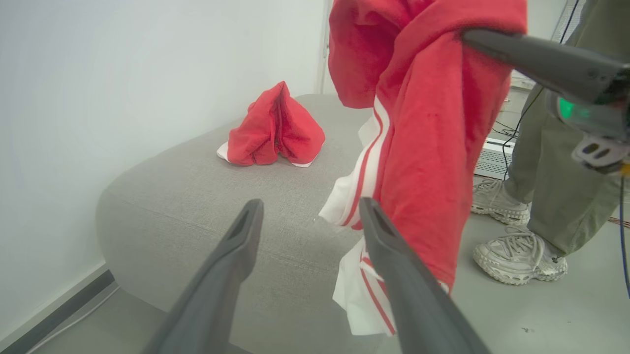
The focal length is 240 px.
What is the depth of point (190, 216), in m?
0.354
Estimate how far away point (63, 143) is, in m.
0.440
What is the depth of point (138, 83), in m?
0.545
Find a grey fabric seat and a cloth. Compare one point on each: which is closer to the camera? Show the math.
Grey fabric seat: pixel (171, 204), depth ≈ 36.9 cm
Cloth: pixel (278, 129), depth ≈ 44.0 cm
Depths: 36.9 < 44.0
Closer to the camera: grey fabric seat
